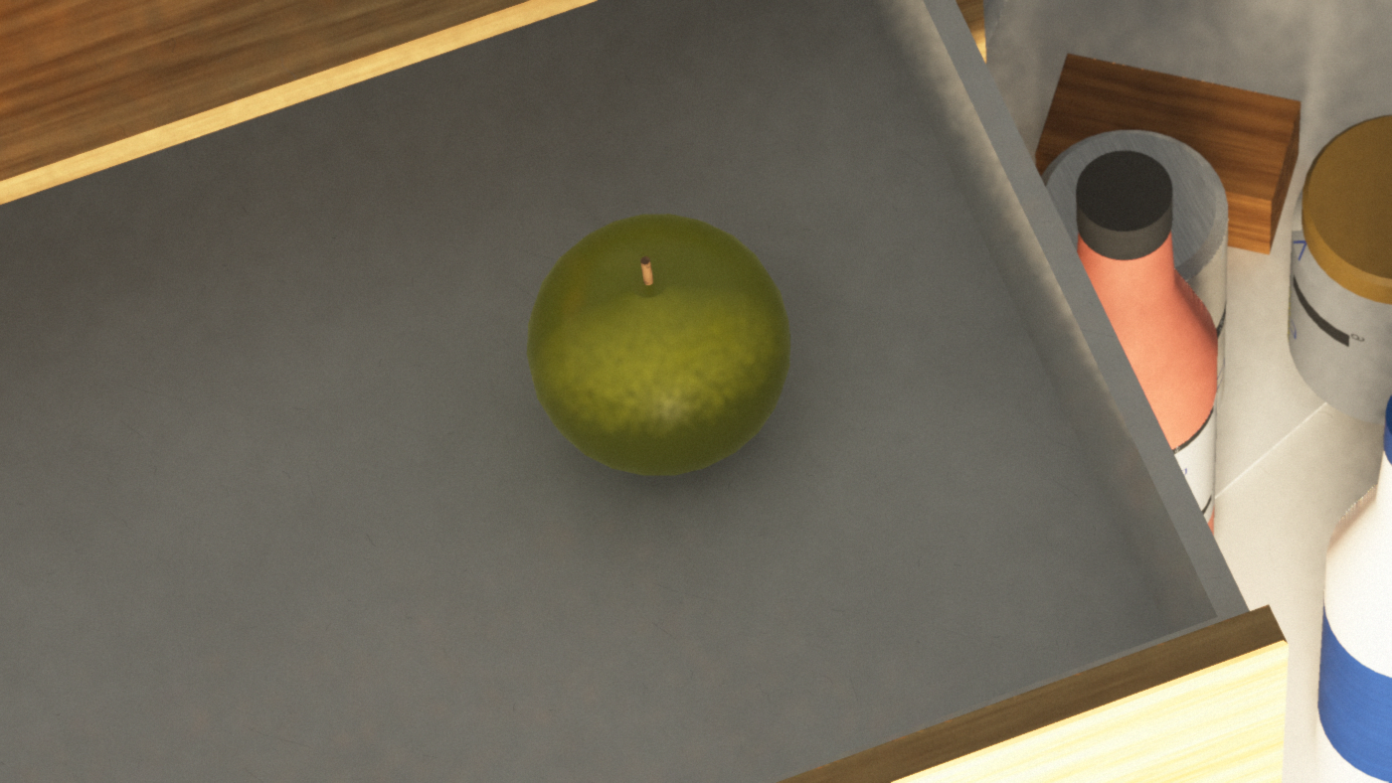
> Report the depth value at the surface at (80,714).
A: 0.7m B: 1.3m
B
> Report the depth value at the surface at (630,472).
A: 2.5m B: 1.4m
B
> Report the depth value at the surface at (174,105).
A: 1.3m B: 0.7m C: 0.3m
A
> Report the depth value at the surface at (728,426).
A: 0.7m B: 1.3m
B
